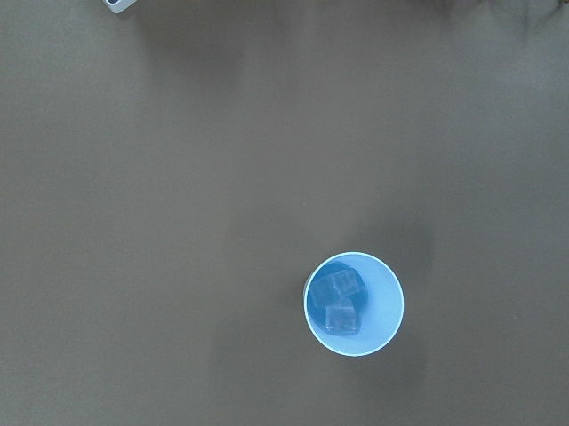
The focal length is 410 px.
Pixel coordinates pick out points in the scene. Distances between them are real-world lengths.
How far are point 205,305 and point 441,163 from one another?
26.9cm

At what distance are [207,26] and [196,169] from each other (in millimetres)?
146

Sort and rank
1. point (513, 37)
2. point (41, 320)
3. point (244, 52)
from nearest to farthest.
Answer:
1. point (41, 320)
2. point (244, 52)
3. point (513, 37)

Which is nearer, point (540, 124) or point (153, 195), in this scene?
point (153, 195)

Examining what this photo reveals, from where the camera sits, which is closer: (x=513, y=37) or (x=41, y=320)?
(x=41, y=320)

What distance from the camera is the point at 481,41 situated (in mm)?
435

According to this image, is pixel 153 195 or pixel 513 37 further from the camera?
pixel 513 37

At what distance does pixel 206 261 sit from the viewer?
0.384m

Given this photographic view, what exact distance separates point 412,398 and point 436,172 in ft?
0.715

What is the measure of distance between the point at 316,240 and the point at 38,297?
25.6cm

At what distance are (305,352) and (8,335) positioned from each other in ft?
0.865

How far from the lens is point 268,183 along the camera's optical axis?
0.398 metres

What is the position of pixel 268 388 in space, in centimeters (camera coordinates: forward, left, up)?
(37.5, 1.5, -15.7)

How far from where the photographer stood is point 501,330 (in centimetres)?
40.0

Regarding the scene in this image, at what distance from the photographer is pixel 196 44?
0.408 meters

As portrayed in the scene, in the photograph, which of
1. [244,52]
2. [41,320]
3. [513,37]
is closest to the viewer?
[41,320]

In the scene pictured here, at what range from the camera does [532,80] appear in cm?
43.5

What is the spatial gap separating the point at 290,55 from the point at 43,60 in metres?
0.237

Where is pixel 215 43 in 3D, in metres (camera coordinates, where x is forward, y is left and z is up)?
(0.410, 0.069, 0.171)

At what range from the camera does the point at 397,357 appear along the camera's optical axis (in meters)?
0.389

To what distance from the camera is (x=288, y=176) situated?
401 millimetres

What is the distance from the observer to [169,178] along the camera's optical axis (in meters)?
0.390

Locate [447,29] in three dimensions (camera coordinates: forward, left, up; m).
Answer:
(0.434, -0.171, 0.195)
